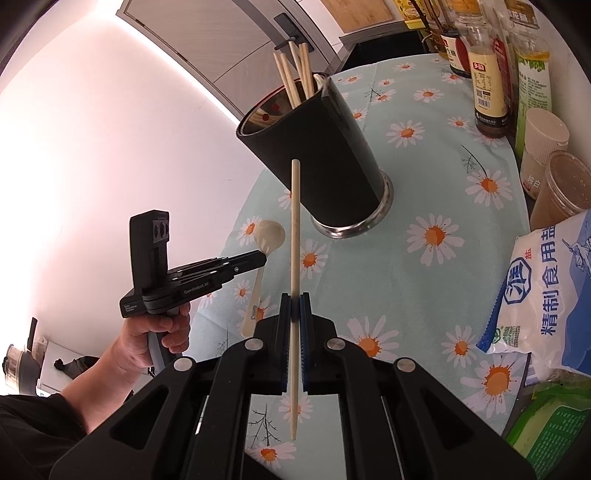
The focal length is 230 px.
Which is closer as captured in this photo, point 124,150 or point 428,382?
point 428,382

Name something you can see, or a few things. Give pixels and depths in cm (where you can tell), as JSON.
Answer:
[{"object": "spoon", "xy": [270, 235], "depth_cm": 28.1}, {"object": "green packet", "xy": [547, 432]}, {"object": "holder", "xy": [325, 155], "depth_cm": 18.1}, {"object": "blue-white salt bag", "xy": [543, 295]}, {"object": "single wooden chopstick", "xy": [296, 229], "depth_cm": 12.7}]

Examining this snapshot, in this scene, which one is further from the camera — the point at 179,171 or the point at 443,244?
the point at 179,171

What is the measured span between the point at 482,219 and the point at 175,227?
1.507m

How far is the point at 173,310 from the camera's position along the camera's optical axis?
0.235 m

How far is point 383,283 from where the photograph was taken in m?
0.215

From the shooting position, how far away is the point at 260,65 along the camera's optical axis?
1017 mm

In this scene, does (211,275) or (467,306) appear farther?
(211,275)

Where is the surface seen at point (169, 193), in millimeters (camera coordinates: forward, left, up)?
(1265, 782, 332)

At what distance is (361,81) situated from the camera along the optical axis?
1.440 feet

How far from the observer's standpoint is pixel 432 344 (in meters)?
0.158

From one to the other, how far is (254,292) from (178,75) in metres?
1.645

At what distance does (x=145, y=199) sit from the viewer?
115.3 centimetres

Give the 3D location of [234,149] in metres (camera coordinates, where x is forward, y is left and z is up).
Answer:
(1.563, 0.440, 0.721)

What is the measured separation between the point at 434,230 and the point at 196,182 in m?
1.492

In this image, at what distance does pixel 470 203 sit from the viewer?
7.37 inches

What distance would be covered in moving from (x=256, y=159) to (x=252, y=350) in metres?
1.827

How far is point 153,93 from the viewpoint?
101.3cm
